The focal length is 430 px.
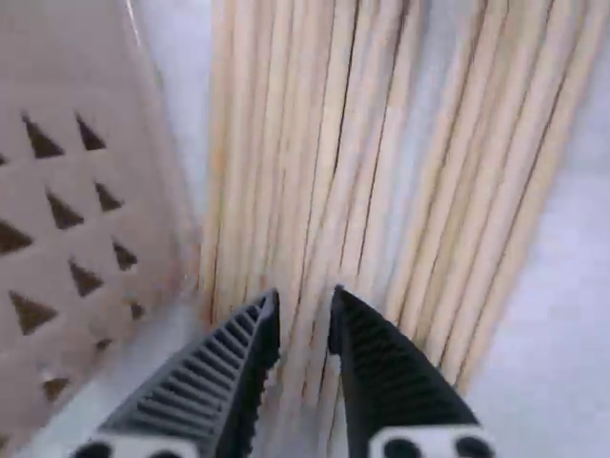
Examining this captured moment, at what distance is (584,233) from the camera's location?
12.4 cm

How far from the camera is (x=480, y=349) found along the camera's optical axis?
0.453 feet

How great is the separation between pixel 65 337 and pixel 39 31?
0.070 metres

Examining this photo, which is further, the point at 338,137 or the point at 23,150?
the point at 338,137

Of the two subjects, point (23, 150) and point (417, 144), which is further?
point (417, 144)

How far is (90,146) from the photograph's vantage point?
0.113 m

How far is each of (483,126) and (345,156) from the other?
0.130 feet

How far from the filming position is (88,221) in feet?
0.357

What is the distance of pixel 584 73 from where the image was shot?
0.113 meters

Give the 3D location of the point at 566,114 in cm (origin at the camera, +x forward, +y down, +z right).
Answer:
(11.7, -3.1, 7.1)

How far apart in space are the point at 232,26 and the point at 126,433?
10.8 cm

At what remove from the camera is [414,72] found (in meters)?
0.122

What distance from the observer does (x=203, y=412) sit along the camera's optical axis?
85 millimetres

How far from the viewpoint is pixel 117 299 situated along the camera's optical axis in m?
0.116

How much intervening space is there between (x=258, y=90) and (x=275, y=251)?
51mm

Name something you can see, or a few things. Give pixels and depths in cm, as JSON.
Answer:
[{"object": "basket wall", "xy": [68, 209], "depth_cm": 10.3}, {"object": "chopsticks", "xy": [437, 147], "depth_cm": 12.5}]

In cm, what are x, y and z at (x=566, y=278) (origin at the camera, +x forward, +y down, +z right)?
(12.9, 1.4, 7.8)
